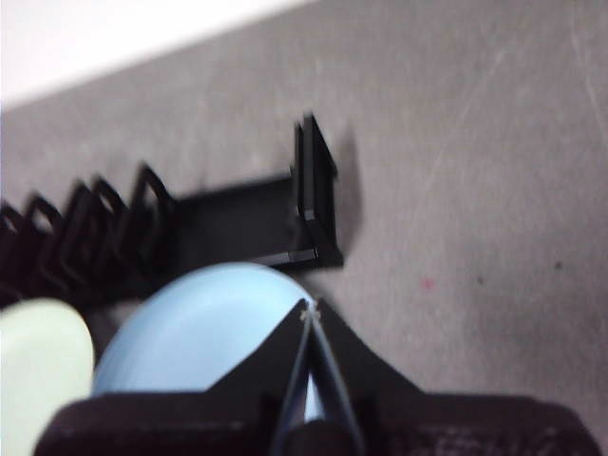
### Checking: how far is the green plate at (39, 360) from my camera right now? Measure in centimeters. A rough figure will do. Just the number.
41

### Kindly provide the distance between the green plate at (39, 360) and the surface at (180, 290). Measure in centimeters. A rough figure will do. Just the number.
17

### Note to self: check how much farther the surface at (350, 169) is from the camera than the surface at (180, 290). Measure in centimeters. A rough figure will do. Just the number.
6

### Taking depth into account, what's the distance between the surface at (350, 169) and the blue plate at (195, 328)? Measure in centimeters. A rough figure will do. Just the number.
21

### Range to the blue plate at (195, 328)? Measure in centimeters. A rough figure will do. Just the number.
35

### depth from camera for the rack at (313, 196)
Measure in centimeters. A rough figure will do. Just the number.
32

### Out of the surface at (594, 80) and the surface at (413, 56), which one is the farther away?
surface at (413, 56)

